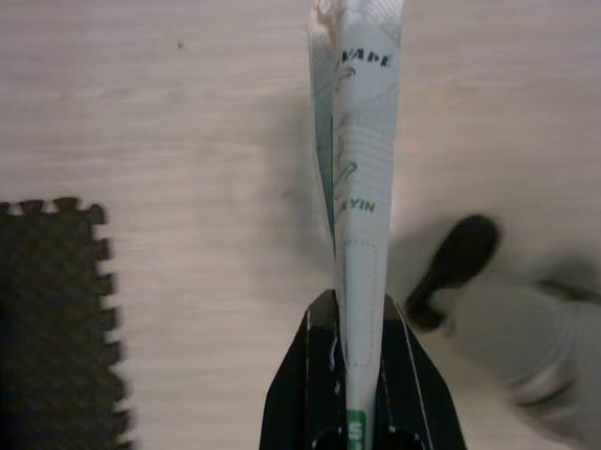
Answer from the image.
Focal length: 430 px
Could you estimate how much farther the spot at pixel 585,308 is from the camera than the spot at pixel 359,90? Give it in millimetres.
176mm

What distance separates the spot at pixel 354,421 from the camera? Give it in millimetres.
67mm

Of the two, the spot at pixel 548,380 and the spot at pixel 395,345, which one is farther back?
the spot at pixel 548,380

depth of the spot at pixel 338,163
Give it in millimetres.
79mm

